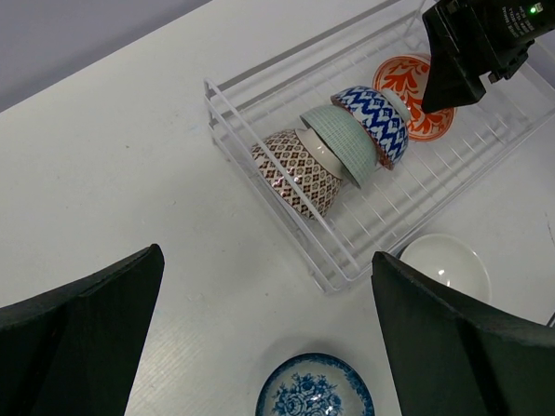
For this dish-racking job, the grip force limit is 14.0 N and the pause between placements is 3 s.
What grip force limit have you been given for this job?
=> The grip force limit is 14.0 N.
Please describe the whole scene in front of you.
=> A white wire rack sits on a pale tabletop with a row of bowls in different patterns tipped on their sides inside it. A plain white dish and a blue-and-white floral dish lie on the table outside the rack. My dark gripper fingers show at the bottom, and another black gripper-like device reaches in from the upper right.
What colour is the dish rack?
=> The dish rack is white.
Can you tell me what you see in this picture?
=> I see a white rack holding several patterned bowls on a pale table, with two more dishes lying outside the rack and black gripper parts at the edges.
What's the depth of the surface at (37, 25) in this frame?
=> 44.8 centimeters
Which of the surface at (368, 304) or the surface at (466, 13) is the shorter distance from the camera?
=> The surface at (466, 13)
